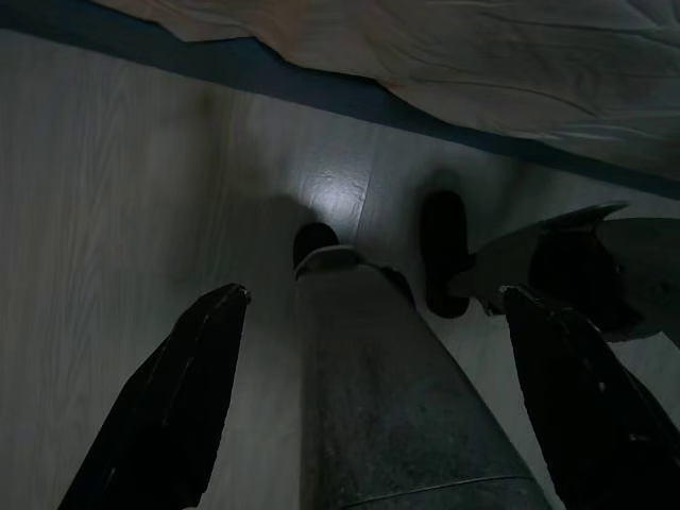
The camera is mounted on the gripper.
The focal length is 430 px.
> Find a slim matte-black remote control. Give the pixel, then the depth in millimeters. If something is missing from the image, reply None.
None
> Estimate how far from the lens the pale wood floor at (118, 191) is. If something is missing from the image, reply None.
572 mm.
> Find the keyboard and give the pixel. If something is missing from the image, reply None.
None
